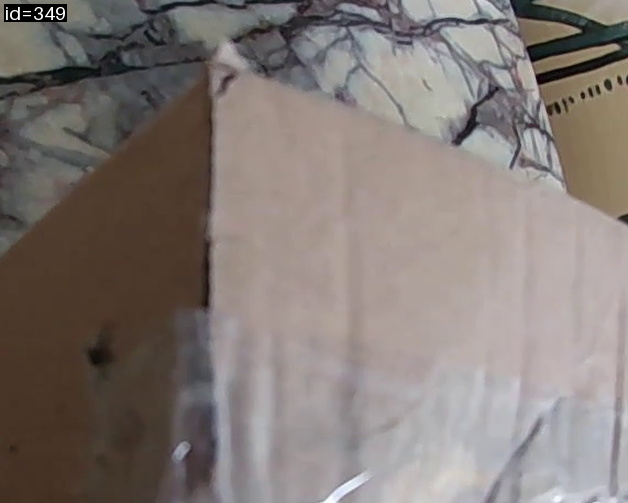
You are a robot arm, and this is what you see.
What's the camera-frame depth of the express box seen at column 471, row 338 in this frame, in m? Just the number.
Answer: 0.119
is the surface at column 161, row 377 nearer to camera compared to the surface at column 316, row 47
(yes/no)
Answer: Yes
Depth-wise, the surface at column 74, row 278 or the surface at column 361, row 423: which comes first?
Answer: surface at column 361, row 423
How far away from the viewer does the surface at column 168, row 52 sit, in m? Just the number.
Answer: 0.304
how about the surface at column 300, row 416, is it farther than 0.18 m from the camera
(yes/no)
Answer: No
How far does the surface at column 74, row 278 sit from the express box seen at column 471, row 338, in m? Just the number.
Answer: 0.070
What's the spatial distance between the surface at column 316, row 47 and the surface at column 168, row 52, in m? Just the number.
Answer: 0.103
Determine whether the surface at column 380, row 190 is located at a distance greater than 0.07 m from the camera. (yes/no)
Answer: Yes
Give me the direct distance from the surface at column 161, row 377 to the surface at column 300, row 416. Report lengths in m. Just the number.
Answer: 0.019
